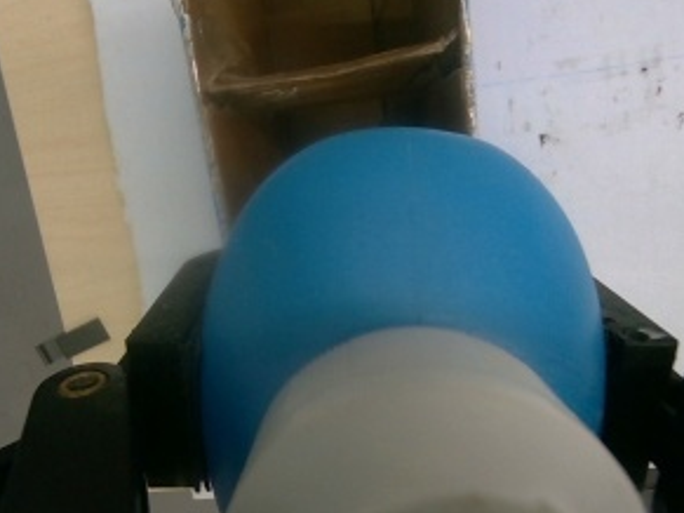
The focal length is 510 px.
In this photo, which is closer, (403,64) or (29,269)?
(403,64)

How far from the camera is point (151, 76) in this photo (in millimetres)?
361

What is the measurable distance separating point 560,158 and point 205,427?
33.7cm

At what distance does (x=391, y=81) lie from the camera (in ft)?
0.840

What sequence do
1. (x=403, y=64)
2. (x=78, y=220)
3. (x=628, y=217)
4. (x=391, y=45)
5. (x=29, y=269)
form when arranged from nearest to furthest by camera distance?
(x=403, y=64)
(x=391, y=45)
(x=628, y=217)
(x=78, y=220)
(x=29, y=269)

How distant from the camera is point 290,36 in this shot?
0.338 metres

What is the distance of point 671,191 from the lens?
1.163 feet

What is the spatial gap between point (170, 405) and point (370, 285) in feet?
0.114

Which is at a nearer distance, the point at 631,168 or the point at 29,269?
the point at 631,168

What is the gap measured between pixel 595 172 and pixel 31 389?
1217mm

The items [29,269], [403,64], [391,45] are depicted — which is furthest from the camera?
[29,269]

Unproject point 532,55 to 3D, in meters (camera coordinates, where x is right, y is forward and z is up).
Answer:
(0.126, 0.340, 0.133)

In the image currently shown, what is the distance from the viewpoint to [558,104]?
34.5 centimetres

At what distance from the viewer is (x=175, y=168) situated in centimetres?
37.3

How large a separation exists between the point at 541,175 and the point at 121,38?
313 mm

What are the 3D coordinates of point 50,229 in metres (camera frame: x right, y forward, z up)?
(-0.234, 0.399, 0.022)

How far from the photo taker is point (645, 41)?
33.5cm

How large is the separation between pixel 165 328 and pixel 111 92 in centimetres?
34.7

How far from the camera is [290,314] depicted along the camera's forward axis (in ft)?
0.231

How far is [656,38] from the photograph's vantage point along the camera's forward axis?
335mm

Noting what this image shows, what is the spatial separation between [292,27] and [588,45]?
19.6 centimetres

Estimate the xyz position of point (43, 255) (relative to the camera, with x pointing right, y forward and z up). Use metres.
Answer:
(-0.633, 1.055, 0.002)

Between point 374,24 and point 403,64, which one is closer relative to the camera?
point 403,64
